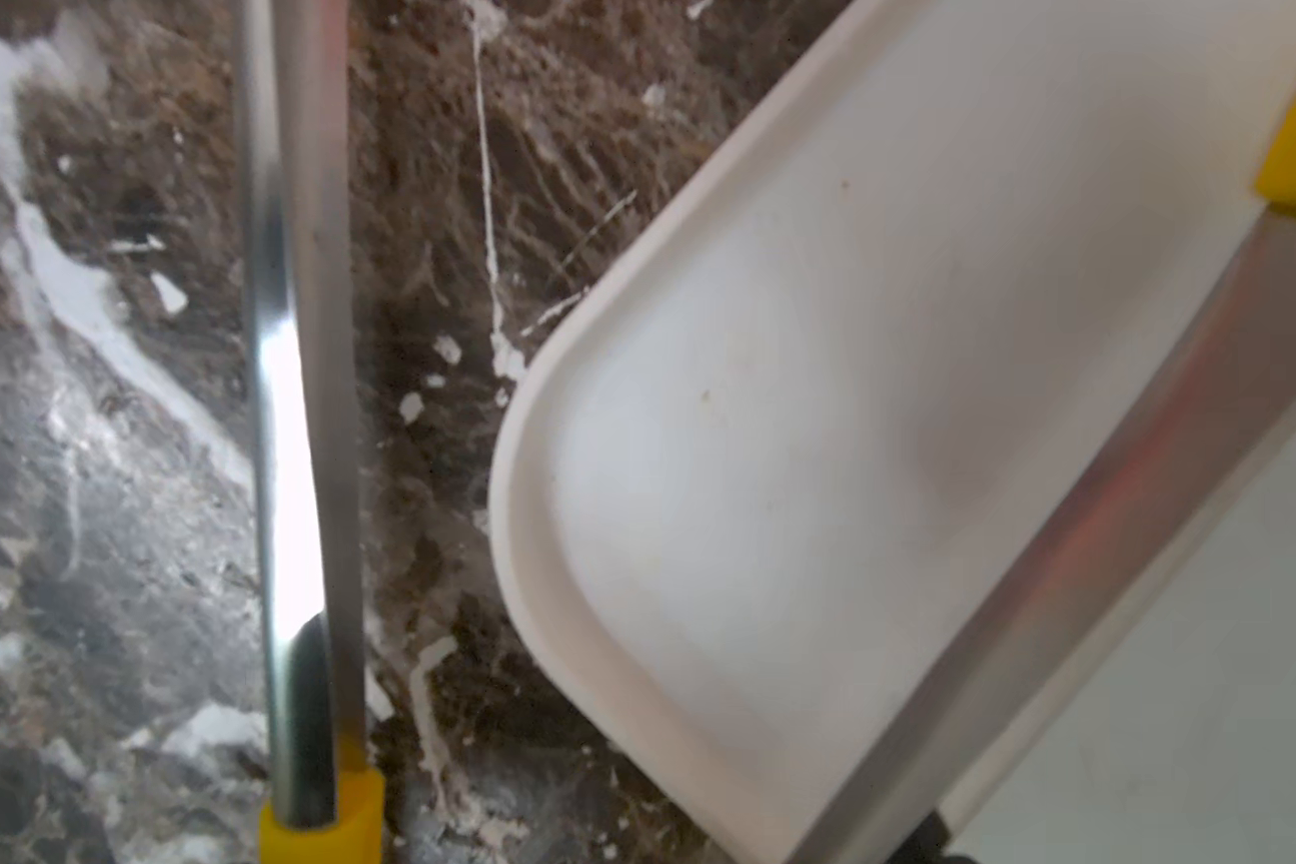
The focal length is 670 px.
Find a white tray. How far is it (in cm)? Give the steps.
Position in the image: (834, 384)
Edges: (738, 129), (1117, 419)
Size in the image = √((1117 − 738)² + (419 − 129)²) = 477 px
Actual size ≈ 8.1 cm
Distance from the camera = focal length × actual size / size in the image = 670 × 8.1 / 477 = 11.4 cm
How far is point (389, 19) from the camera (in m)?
0.099
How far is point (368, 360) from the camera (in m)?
0.106
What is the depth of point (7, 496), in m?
0.103
